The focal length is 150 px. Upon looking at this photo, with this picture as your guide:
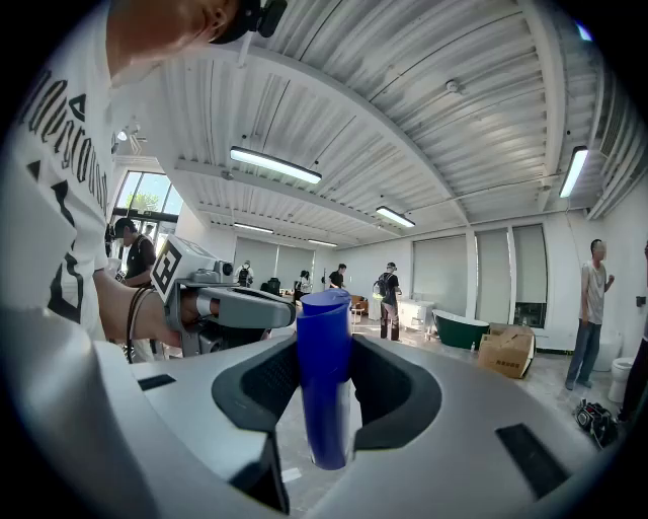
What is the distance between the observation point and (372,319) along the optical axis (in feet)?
15.69

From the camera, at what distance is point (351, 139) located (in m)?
1.57

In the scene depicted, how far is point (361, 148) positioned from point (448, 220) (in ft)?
10.04

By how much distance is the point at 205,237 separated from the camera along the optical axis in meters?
4.66

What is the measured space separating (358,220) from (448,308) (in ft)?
10.70

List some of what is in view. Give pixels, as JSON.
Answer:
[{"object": "tall blue plastic bottle", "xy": [324, 336]}]

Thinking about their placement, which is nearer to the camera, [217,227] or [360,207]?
[360,207]

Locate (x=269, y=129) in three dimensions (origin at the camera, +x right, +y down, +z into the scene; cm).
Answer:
(-68.0, -157.8, 144.3)

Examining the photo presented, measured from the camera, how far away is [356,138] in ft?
5.08

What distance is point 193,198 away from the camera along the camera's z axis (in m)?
2.97

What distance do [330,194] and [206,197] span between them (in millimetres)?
3072

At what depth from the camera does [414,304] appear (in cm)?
360.5

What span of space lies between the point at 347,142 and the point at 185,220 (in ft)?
14.73

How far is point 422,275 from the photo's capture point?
4.04m

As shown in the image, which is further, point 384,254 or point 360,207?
point 384,254

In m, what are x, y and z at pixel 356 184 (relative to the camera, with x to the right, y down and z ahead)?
(0.535, -1.340, 2.521)

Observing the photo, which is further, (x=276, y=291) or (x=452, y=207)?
(x=276, y=291)

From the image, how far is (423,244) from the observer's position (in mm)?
4113
